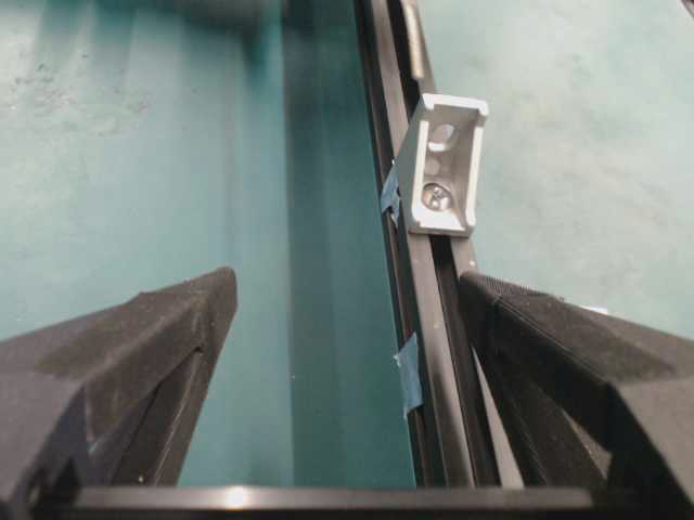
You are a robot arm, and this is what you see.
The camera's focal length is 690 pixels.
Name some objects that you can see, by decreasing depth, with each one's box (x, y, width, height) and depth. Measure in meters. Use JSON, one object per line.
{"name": "blue tape piece", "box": [381, 168, 19, 57], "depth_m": 0.212}
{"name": "silver metal corner bracket", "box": [393, 93, 95, 143], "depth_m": 0.203}
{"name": "blue tape piece", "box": [394, 334, 29, 83], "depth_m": 0.182}

